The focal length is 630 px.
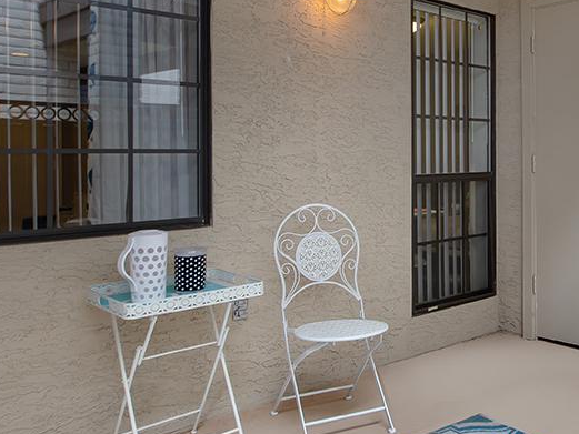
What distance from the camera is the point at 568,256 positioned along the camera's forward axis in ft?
13.2

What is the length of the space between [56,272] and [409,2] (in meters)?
2.57

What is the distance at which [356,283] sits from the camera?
3.51 meters

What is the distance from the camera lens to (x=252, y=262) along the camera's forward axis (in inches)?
130

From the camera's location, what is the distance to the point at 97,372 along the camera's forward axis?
112 inches

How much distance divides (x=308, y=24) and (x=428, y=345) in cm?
219

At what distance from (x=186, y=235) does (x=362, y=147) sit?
1214 millimetres

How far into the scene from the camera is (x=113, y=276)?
113 inches

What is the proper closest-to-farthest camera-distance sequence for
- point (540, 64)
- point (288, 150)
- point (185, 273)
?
1. point (185, 273)
2. point (288, 150)
3. point (540, 64)

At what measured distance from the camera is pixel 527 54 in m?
4.17

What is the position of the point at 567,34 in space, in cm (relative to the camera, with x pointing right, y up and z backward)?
(186, 122, -392)

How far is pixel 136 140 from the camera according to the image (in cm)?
298

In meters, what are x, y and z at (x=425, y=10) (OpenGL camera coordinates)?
(0.91, 1.37, -4.02)

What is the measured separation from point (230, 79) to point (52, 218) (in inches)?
40.8

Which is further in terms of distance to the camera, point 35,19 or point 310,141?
point 310,141

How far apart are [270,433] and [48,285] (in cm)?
119

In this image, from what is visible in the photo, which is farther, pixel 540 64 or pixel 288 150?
pixel 540 64

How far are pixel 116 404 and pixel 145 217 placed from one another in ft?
2.74

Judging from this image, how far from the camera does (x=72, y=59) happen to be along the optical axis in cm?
283

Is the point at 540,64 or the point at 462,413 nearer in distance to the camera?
the point at 462,413

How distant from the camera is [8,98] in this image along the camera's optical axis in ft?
8.85

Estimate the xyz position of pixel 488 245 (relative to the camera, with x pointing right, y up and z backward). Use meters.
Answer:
(1.49, -0.21, -4.48)

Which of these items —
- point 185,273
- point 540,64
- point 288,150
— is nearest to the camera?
point 185,273
